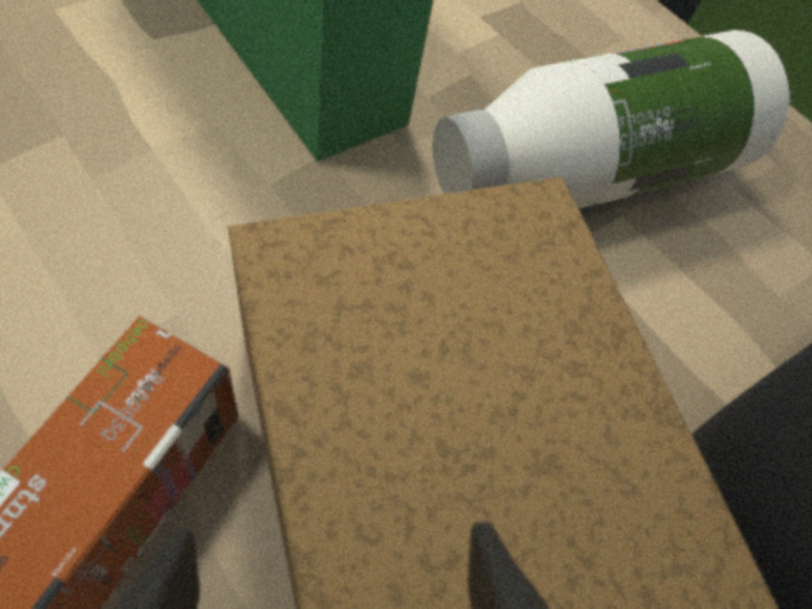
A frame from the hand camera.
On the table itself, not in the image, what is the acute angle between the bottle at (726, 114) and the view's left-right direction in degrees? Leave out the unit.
22
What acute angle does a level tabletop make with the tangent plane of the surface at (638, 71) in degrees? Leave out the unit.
2
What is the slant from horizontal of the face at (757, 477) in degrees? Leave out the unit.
89
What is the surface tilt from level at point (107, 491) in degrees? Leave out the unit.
0
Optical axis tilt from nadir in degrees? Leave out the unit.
31
